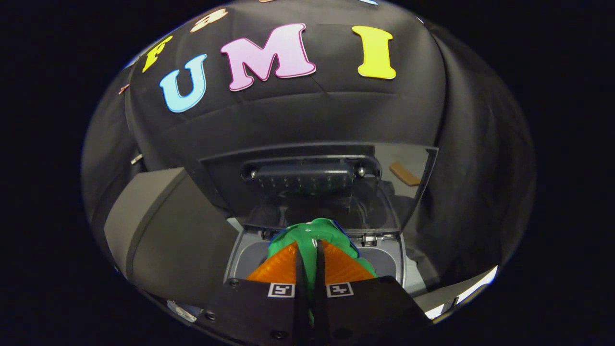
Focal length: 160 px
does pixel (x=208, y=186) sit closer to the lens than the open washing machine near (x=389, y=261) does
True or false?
false
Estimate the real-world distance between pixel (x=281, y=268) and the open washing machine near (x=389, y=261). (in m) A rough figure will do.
about 0.30 meters
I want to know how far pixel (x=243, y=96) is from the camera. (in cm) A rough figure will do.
about 52 centimeters
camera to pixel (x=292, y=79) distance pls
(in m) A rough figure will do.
about 0.48 meters
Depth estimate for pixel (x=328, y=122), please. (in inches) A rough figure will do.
about 24 inches
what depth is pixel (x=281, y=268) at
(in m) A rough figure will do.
about 0.09 meters
